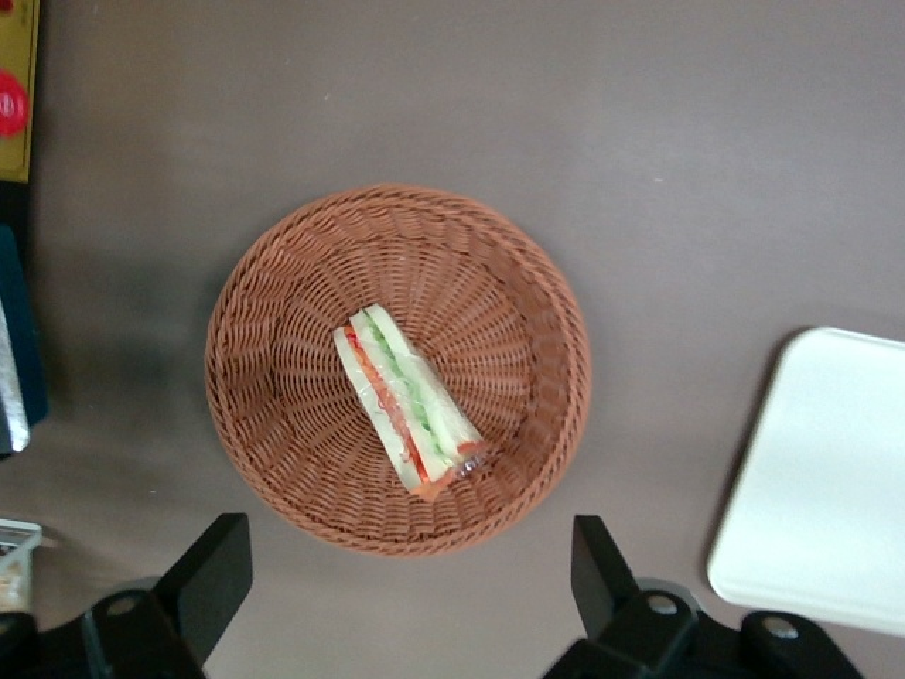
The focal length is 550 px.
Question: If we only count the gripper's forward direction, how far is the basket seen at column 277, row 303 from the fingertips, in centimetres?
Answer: 28.8 centimetres

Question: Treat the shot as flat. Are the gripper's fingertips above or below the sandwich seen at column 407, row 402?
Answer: below

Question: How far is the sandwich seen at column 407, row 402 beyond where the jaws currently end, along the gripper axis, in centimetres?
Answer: 21.6 centimetres

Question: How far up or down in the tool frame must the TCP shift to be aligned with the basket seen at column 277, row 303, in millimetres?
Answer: 40 millimetres up

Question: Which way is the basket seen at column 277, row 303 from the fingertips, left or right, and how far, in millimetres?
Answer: 130 millimetres to the left

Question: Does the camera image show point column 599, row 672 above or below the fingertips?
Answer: below

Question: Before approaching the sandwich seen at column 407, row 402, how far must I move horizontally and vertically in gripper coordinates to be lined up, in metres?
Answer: 0.020 metres to the left, 0.022 metres down

